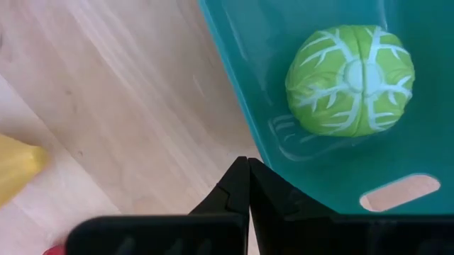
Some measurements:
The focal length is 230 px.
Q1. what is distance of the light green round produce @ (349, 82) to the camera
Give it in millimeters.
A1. 94 mm

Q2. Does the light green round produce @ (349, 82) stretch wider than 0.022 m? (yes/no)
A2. yes

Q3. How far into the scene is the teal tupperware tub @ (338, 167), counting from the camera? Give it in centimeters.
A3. 13.6 cm

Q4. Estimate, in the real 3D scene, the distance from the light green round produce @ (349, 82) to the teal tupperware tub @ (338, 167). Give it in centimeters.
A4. 6.2 cm

